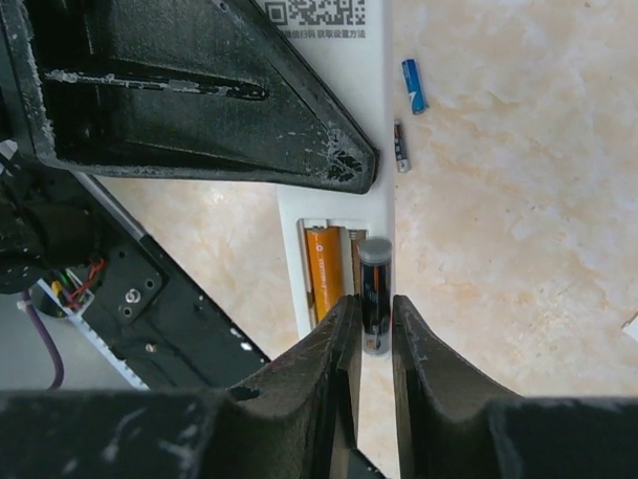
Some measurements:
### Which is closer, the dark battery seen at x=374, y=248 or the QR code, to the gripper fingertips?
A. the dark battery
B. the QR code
A

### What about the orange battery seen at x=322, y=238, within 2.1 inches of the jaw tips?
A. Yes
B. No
A

